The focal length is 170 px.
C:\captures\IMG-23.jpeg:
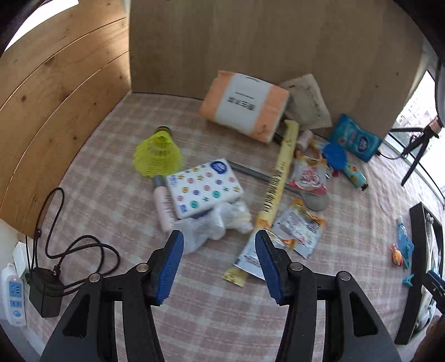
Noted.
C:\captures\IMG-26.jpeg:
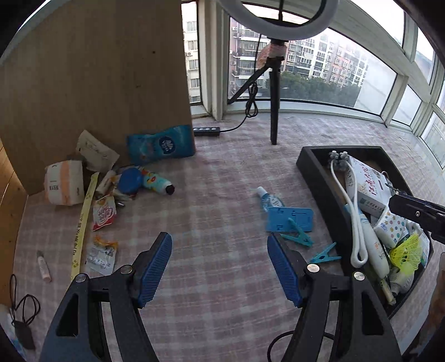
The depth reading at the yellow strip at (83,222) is 22 centimetres.
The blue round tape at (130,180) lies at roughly 27 centimetres from the camera.
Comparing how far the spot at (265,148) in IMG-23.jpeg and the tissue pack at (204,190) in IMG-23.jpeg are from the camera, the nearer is the tissue pack at (204,190) in IMG-23.jpeg.
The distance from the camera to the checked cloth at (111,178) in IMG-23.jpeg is 21 centimetres.
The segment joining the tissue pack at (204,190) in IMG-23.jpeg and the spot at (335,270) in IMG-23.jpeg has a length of 20 centimetres.
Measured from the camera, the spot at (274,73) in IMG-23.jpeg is 22 centimetres away.
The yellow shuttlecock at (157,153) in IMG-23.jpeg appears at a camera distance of 20 centimetres.
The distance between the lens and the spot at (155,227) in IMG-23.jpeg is 19 centimetres.
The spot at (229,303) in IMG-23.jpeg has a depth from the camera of 15 centimetres.
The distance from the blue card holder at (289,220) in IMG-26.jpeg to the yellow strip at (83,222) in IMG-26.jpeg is 34 centimetres.
